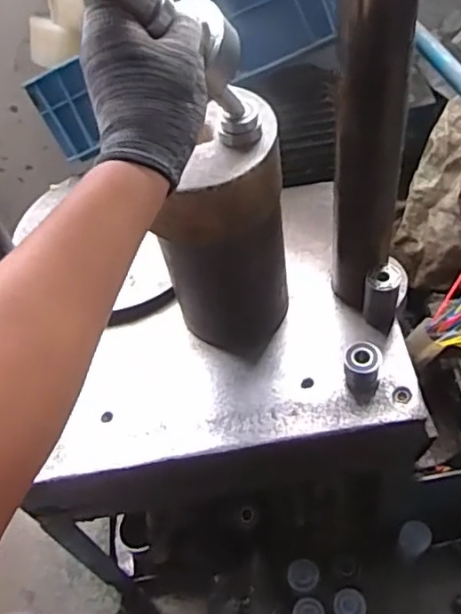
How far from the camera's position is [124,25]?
1.341 feet

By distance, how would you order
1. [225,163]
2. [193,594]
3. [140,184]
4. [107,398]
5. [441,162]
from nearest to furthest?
[140,184] → [225,163] → [107,398] → [441,162] → [193,594]

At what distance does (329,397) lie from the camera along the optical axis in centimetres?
67.1

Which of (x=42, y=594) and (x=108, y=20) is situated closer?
(x=108, y=20)

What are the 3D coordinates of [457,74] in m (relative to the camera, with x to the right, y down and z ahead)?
(0.284, -0.292, 0.766)

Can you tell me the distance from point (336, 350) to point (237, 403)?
0.427ft

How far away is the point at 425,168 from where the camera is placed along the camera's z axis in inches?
33.62

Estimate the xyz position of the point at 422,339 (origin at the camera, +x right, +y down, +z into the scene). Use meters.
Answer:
(0.247, 0.042, 0.781)

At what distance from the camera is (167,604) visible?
981mm

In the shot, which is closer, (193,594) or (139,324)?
(139,324)

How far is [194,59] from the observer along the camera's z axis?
0.42 metres

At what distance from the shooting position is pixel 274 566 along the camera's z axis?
3.028ft

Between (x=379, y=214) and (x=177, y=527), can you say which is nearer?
(x=379, y=214)

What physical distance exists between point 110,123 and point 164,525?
734 mm

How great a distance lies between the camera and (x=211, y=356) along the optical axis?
0.72m

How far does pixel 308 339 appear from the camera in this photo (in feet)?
2.36

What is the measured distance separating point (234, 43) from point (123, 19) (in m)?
0.09

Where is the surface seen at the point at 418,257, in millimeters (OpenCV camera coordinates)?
(264, -70, 853)

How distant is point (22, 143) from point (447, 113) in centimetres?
79.2

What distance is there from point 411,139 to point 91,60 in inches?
28.15

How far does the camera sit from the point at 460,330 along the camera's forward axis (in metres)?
0.76

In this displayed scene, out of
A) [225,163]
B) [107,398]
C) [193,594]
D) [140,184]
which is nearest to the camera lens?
[140,184]

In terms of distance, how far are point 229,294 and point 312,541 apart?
0.51 metres
